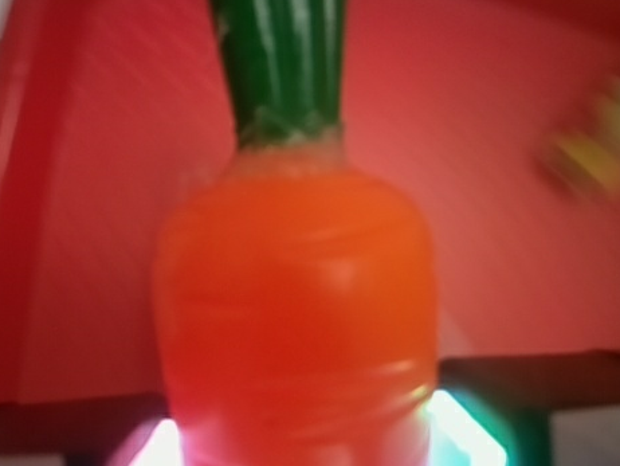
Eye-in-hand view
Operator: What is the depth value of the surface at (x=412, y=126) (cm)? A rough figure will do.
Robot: 17 centimeters
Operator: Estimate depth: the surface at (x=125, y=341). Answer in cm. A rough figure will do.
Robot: 15 centimeters
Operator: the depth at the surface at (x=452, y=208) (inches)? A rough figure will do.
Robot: 7 inches
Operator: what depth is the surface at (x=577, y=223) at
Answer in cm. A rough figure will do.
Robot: 17 centimeters
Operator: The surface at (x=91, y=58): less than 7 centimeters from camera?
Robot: no
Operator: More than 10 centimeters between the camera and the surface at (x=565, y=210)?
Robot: yes
